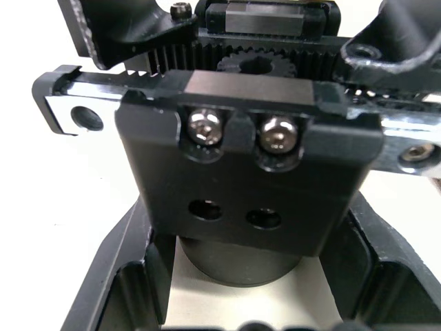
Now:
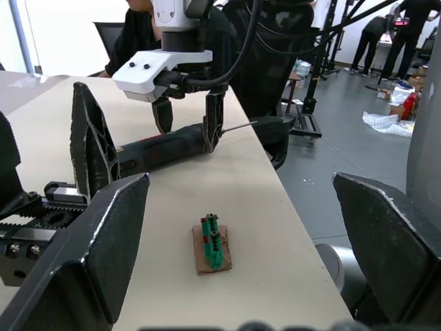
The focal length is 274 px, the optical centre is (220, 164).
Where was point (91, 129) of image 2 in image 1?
moved
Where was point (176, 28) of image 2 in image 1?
out of view
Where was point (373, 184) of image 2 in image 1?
on the gripper
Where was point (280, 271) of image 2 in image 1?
out of view
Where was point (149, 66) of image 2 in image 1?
out of view
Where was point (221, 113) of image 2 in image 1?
out of view
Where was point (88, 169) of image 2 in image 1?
moved
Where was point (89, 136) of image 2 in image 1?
moved
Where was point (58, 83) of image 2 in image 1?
out of view
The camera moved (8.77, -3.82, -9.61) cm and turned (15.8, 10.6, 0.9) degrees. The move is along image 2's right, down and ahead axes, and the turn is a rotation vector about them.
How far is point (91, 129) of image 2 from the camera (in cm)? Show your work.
Same point in image 1: it moved, so can't triangulate
Depth by eye: about 12.2 cm
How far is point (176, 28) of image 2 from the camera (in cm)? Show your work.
Same point in image 1: out of view, so can't triangulate
Depth by eye: about 27.1 cm
